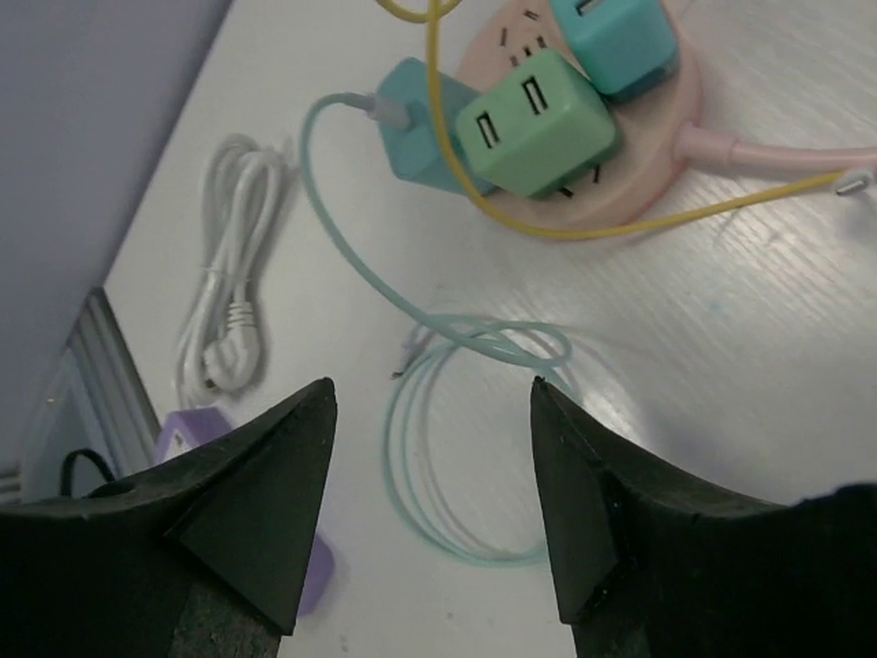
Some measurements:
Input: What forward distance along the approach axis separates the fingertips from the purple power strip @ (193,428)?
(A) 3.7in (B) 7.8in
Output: (A)
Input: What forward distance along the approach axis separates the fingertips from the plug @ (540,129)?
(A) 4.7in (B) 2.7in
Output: (B)
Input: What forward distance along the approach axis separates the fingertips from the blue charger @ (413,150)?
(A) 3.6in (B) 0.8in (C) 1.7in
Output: (A)
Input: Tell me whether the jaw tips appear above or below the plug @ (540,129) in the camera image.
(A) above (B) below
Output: (B)
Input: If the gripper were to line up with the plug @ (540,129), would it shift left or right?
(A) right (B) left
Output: (A)
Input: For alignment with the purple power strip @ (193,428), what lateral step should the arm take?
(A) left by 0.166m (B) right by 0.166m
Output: (A)
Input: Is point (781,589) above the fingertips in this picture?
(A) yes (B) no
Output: (B)
